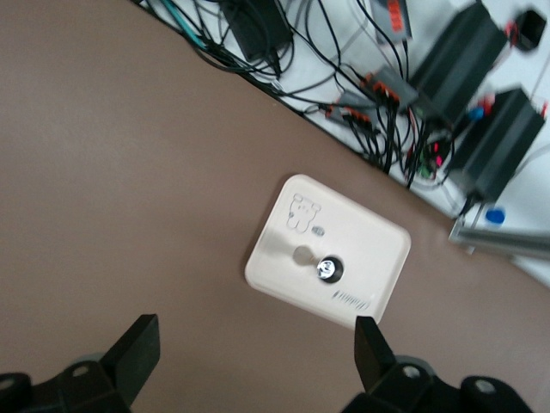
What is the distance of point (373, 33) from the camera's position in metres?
0.654

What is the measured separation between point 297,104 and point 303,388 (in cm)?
54.3

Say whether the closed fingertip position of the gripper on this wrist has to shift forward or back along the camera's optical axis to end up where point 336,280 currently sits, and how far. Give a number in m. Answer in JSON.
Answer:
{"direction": "forward", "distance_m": 0.365}

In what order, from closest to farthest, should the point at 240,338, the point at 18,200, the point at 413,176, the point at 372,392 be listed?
the point at 372,392 → the point at 18,200 → the point at 240,338 → the point at 413,176

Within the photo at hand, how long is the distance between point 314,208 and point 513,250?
0.377 m

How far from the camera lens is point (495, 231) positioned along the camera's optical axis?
0.663m

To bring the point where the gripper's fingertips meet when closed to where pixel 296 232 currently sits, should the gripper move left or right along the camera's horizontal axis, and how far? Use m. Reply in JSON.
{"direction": "right", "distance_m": 0.046}

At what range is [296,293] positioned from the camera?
24.61 inches

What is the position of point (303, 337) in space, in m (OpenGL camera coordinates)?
(0.050, -0.245, -0.640)

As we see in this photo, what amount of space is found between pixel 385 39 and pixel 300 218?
0.399m

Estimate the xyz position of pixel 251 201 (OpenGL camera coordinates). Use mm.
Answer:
(-47, 15, -592)

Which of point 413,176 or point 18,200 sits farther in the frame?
point 413,176

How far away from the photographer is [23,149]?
481 mm

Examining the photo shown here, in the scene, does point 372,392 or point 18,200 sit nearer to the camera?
point 372,392

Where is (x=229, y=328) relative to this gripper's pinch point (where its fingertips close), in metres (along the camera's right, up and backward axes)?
(-0.076, -0.148, -0.428)

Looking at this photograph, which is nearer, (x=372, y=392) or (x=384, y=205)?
(x=372, y=392)

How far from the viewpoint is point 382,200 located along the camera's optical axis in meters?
0.677

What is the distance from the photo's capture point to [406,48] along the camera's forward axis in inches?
26.23

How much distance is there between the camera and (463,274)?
75.8 cm

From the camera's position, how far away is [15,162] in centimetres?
47.9

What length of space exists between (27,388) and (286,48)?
616 millimetres

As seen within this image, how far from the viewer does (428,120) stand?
2.217 ft

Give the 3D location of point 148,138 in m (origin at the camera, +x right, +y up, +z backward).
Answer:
(-0.208, 0.114, -0.533)

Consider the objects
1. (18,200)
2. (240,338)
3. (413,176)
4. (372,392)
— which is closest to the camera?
(372,392)

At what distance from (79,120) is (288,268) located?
419mm

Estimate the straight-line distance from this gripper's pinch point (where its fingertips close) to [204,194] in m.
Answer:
0.427

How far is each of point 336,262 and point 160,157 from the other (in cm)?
33.2
